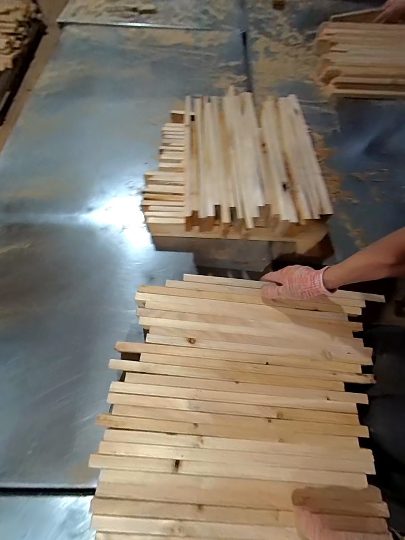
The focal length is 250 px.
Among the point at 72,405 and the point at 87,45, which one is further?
the point at 87,45

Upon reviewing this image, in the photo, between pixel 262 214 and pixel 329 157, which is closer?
pixel 262 214

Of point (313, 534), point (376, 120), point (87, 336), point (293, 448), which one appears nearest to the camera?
point (313, 534)

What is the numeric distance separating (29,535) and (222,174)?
84.8 cm

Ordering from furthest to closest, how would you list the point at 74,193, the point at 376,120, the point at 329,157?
the point at 376,120 → the point at 329,157 → the point at 74,193

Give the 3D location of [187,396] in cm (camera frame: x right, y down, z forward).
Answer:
(-3.0, 25.3, 50.8)

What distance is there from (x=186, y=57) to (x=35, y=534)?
168.1 centimetres

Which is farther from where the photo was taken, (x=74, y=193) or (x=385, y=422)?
(x=74, y=193)

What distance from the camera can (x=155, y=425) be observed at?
484 millimetres

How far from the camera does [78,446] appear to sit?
0.523 m

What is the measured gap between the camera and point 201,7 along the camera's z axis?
1.397 m

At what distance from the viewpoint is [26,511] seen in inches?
18.62

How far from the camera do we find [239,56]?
46.76 inches

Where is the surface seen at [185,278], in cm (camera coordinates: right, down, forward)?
(-4.2, 1.9, 61.0)

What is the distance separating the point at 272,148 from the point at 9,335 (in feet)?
2.822

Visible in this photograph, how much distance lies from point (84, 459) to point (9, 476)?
14.0 centimetres

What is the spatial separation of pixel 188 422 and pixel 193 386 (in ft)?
0.207

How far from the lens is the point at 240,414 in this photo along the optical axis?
0.501 m

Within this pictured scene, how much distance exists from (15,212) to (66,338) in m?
0.445

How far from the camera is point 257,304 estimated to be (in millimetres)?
593

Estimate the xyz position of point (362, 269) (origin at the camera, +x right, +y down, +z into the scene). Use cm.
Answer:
(29.4, -0.1, 46.4)

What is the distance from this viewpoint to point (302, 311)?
587 mm

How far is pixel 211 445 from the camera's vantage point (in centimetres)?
47.6
